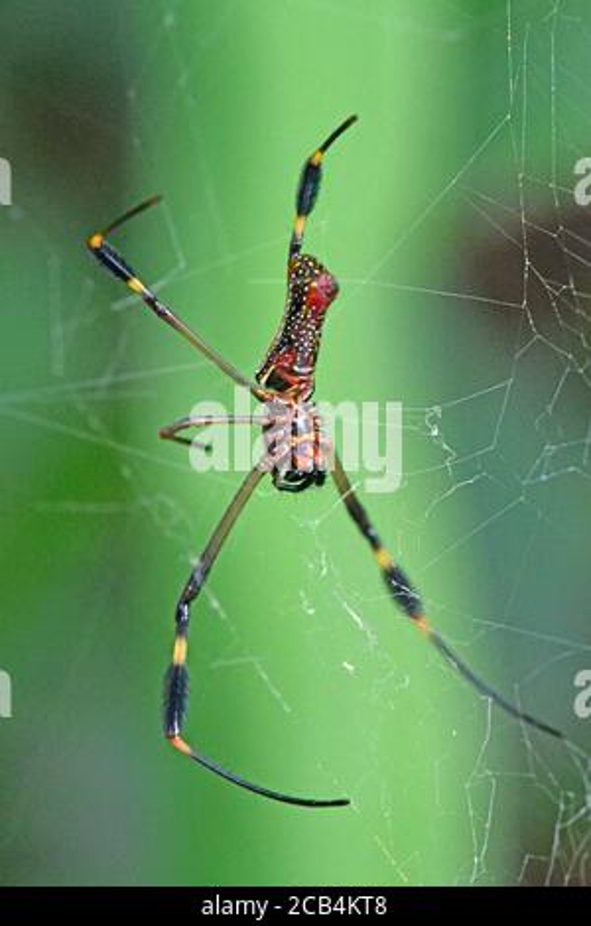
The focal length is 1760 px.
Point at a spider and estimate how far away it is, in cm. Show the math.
Position in the image: (282, 454)
Edge pixels: (306, 164), (329, 802)
Size in pixels = √((329 − 306)² + (802 − 164)²) = 638 px
Real size ≈ 8.1 cm
Depth = focal length × real size ÷ size in pixels = 1760 × 8.1 ÷ 638 = 22.3 cm
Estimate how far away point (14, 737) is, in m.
0.25
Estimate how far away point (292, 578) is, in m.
0.21
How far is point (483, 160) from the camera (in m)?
0.22
